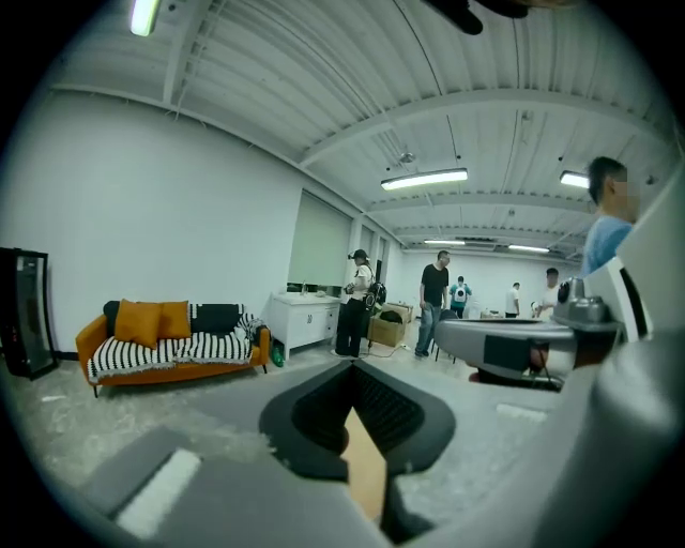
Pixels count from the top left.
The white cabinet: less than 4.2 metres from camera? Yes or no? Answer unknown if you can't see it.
Yes.
